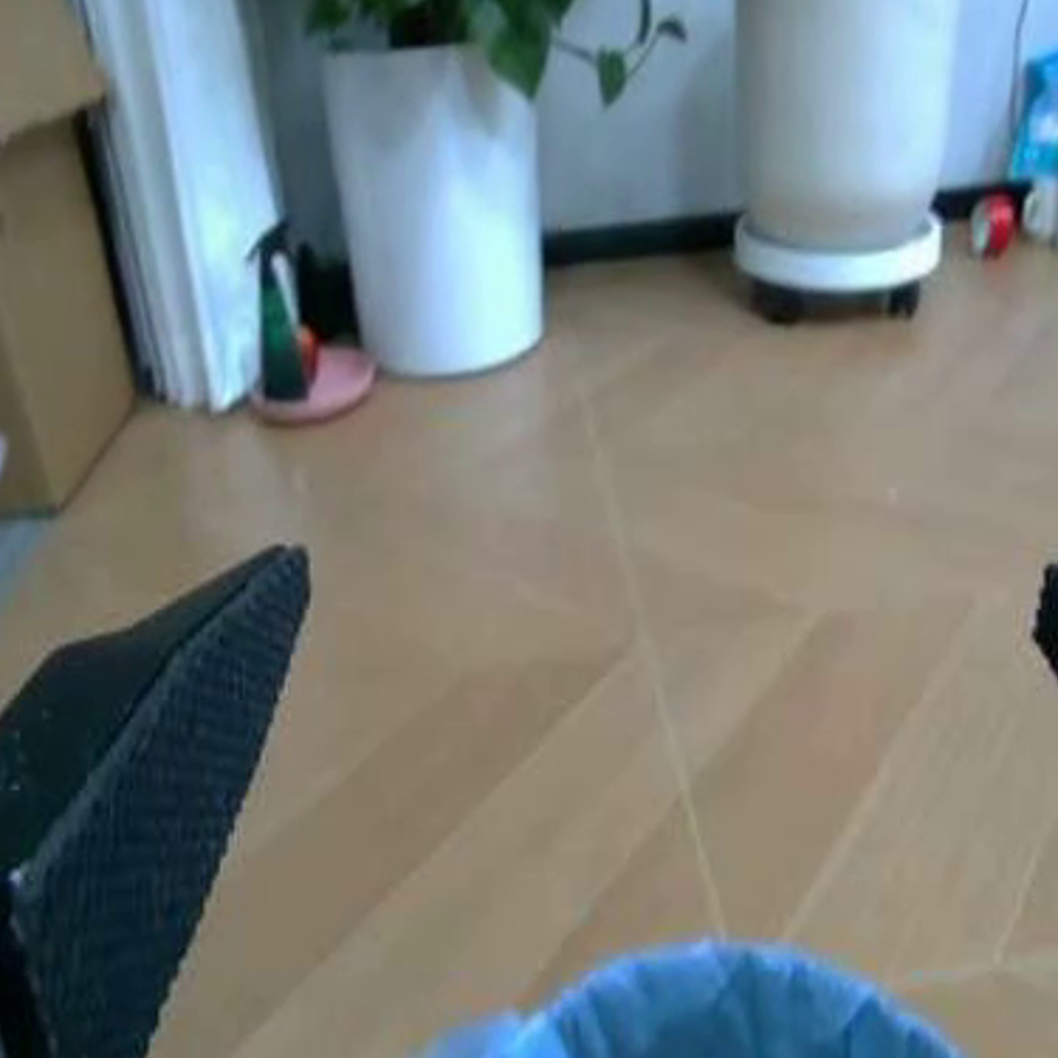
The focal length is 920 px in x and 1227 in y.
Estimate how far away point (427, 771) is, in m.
0.905
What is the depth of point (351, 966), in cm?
74.2
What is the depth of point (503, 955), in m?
0.743
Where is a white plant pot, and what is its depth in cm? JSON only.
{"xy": [433, 139], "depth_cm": 150.4}
